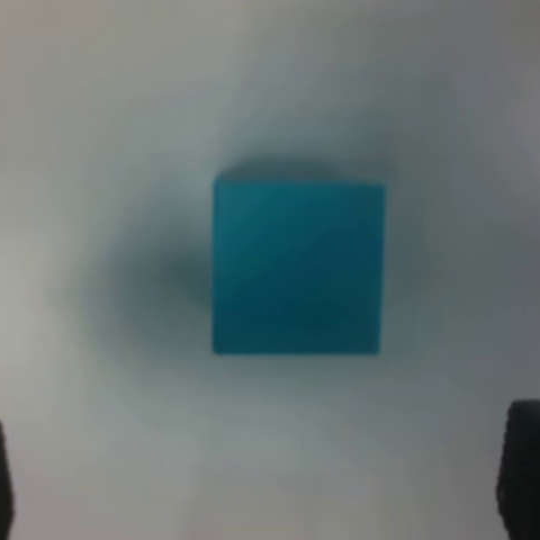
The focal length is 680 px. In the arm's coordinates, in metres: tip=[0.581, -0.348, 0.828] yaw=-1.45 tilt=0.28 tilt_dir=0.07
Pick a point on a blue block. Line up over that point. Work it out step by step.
Blue block: pixel (296, 244)
Spot straight below the gripper: (231, 348)
Offset right in the image: about 0.014 m
Offset up in the image: about 0.034 m
Image right, in the arm's axes = (cos(yaw), sin(yaw)) = (cos(-1.45), sin(-1.45)) = (0.121, -0.993)
Image up, in the arm's axes = (-sin(yaw), cos(yaw)) = (0.993, 0.121)
Move = offset right * image right + offset up * image up = 0.014 * (0.121, -0.993) + 0.034 * (0.993, 0.121) = (0.035, -0.010) m
Goal = tip + move = (0.581, -0.348) + (0.035, -0.010) = (0.616, -0.358) m
Length of the move = sqrt(0.035^2 + (-0.010)^2) = 0.036 m
Already lined up (within 0.02 m)? 0.036 >= 0.02, so no
